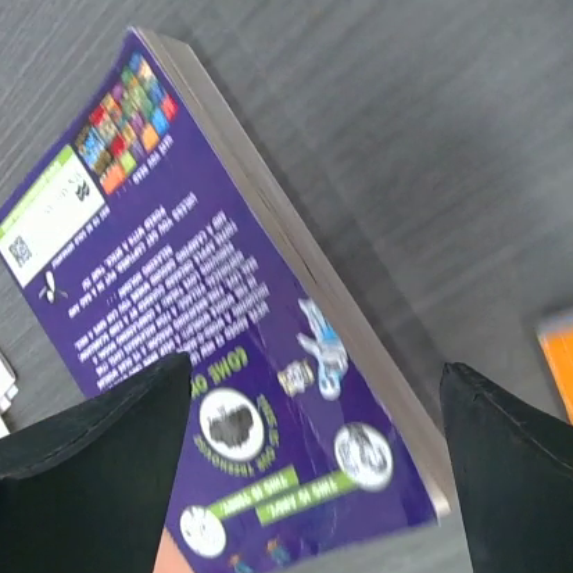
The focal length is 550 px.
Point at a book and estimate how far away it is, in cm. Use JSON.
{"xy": [150, 242], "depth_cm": 20.9}
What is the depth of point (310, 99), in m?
0.198
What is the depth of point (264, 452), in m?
0.207
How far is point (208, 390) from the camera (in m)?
0.212
